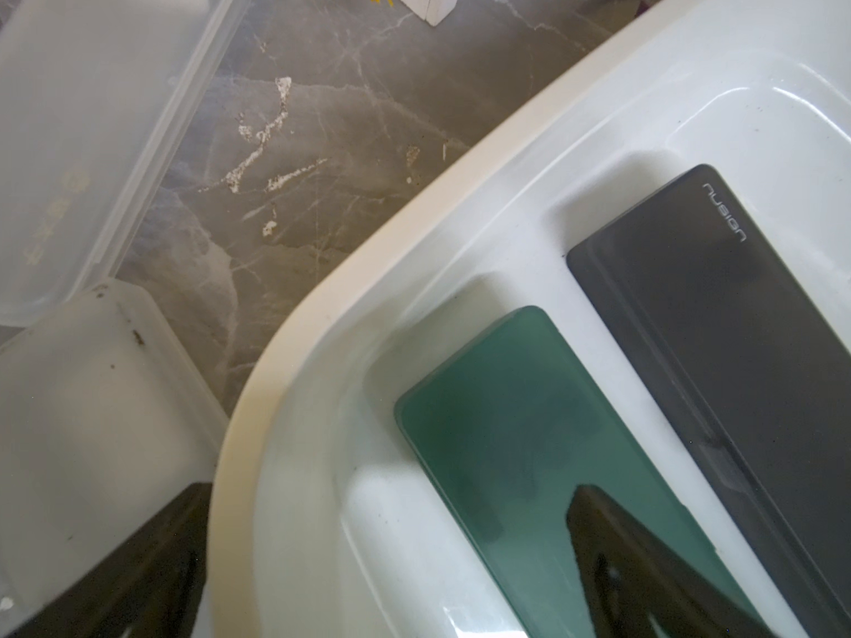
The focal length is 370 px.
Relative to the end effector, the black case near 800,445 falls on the right.
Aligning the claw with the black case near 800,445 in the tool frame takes 0.161 meters right and 0.026 meters down.
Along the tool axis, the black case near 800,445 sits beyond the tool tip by 0.042 meters.
